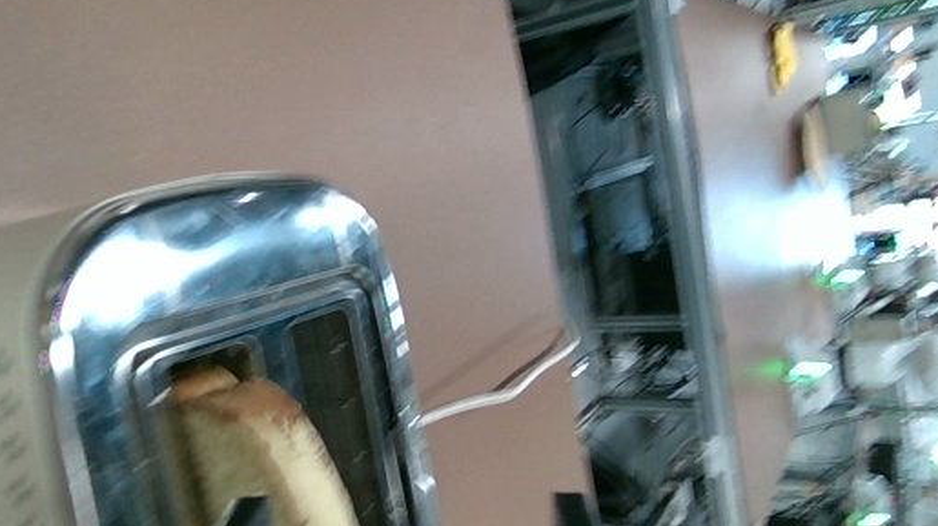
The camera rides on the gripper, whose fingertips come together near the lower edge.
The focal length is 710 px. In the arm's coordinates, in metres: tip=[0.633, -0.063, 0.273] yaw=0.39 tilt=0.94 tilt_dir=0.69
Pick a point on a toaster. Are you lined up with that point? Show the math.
Toaster: pixel (31, 344)
Spot straight below the gripper: (182, 482)
Error right in the picture ~ -0.043 m
Error up in the picture ~ 0.043 m
Picture right, in the arm's axes = (cos(yaw), sin(yaw)) = (cos(0.39), sin(0.39)) = (0.925, 0.380)
Picture up, in the arm's axes = (-sin(yaw), cos(yaw)) = (-0.380, 0.925)
Move = error right * picture right + error up * picture up = -0.043 * (0.925, 0.380) + 0.043 * (-0.380, 0.925) = (-0.056, 0.023) m
Target = tip + move = (0.633, -0.063) + (-0.056, 0.023) = (0.577, -0.040) m
Length of the move = sqrt((-0.056)**2 + 0.023**2) = 0.061 m
Lined up (within 0.02 m)? 0.061 >= 0.02, so no
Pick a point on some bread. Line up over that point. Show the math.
Bread: pixel (255, 445)
Spot straight below the gripper: (182, 482)
Error right in the picture ~ 0.003 m
Error up in the picture ~ 0.014 m
Picture right, in the arm's axes = (cos(yaw), sin(yaw)) = (cos(0.39), sin(0.39)) = (0.925, 0.380)
Picture up, in the arm's axes = (-sin(yaw), cos(yaw)) = (-0.380, 0.925)
Move = error right * picture right + error up * picture up = 0.003 * (0.925, 0.380) + 0.014 * (-0.380, 0.925) = (-0.003, 0.014) m
Target = tip + move = (0.633, -0.063) + (-0.003, 0.014) = (0.630, -0.049) m
Length of the move = sqrt((-0.003)**2 + 0.014**2) = 0.014 m
Lined up to begin with (within 0.02 m)? 0.014 < 0.02, so yes
